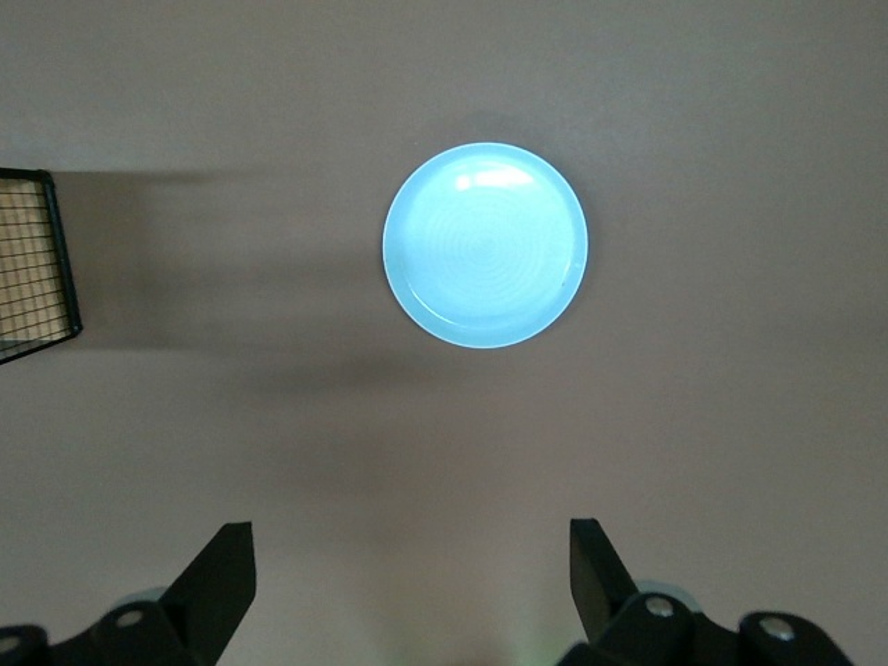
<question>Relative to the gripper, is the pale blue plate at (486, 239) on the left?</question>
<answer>No</answer>
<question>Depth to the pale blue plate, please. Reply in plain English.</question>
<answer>From the viewpoint of this photo, the pale blue plate is 19.6 inches away.</answer>
